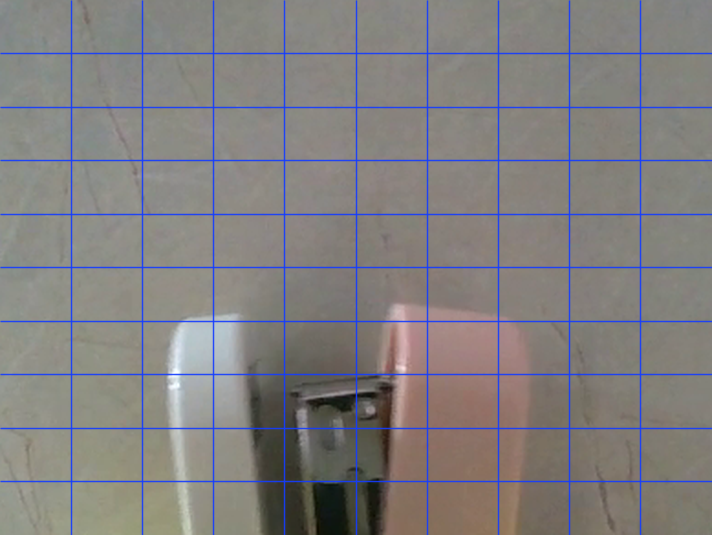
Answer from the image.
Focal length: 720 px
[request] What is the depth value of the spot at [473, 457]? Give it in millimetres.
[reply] 78
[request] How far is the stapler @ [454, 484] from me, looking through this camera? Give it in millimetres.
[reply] 78
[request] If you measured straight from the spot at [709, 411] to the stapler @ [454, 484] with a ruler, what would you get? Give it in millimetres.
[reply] 48
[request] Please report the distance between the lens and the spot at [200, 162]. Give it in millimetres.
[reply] 104
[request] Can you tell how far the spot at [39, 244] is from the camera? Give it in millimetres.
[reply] 104
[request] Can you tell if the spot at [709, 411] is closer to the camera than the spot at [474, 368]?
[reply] Nope.
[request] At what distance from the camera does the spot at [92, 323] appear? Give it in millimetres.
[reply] 104
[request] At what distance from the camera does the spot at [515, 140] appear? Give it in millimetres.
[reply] 104
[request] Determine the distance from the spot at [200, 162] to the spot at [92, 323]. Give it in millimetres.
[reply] 28
